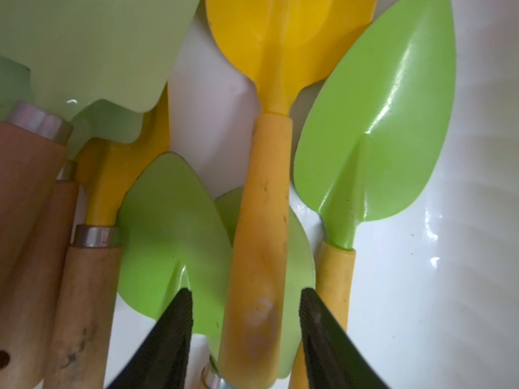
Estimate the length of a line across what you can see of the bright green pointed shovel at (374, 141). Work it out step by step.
Actual size ≈ 6.4 cm
Edge pixels: (312, 106), (431, 174)
Size in pixels = sqrt((431 - 312)^2 + (174 - 106)^2) = 137 px
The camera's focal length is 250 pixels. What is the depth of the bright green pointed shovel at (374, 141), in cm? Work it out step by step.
Distance = focal length * actual size / size in pixels = 250 * 6.4 / 137 = 11.7 cm
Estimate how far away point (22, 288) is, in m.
0.093
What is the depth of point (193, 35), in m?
0.109
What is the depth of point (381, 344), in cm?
14.9
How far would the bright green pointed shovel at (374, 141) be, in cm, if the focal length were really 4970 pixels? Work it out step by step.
Distance = focal length * actual size / size in pixels = 4970 * 6.4 / 137 = 232.2 cm
